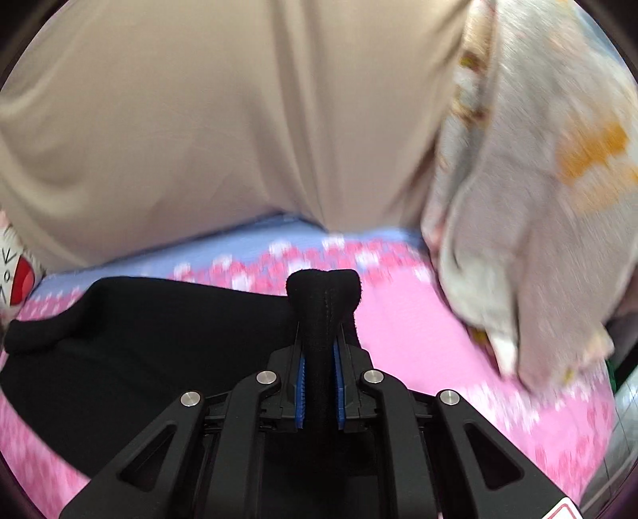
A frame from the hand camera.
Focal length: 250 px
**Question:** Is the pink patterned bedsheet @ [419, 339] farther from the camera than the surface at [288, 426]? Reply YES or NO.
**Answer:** YES

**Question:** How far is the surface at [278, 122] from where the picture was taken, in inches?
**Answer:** about 12.1in

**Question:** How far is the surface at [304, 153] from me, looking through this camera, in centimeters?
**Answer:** about 34.0cm

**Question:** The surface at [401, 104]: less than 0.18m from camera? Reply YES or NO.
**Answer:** NO

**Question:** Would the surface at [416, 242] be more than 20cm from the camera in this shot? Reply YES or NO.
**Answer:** YES

